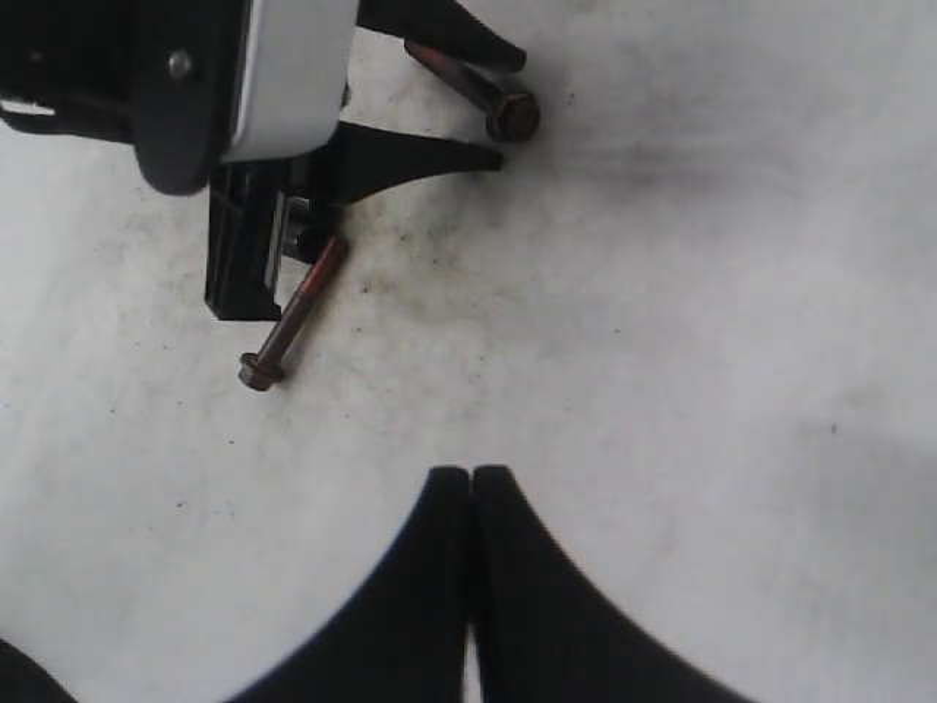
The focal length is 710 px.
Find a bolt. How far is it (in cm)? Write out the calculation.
Location: (261, 372)
Edges: (249, 386), (348, 253)
Size in pixels = √((348 - 249)² + (386 - 253)²) = 166 px
Physical size ≈ 7.1 cm
Distance = focal length × physical size / size in pixels = 710 × 7.1 / 166 = 30.4 cm
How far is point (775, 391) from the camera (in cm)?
20.2
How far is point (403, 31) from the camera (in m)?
0.218
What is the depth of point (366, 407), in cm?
28.9
